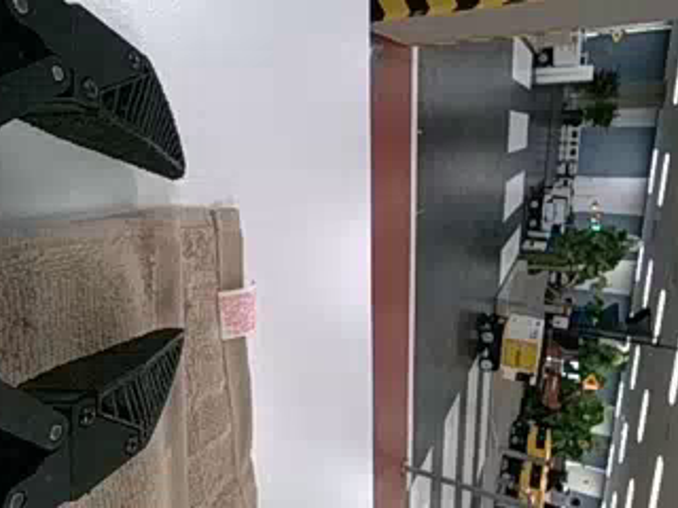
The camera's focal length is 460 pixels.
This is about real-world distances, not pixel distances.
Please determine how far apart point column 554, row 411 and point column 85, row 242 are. The distance is about 37.4 feet.
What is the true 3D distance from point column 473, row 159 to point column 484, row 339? roughly 7.6 feet
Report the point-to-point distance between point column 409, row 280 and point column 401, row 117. Close to 3.5 feet.
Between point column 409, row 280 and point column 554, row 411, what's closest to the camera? I'd say point column 409, row 280.
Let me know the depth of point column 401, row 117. 8.8 feet.
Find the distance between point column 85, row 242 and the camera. Roughly 0.6 feet.
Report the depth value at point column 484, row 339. I'd estimate 18.1 feet.
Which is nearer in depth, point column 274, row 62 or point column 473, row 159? Point column 274, row 62, I think.
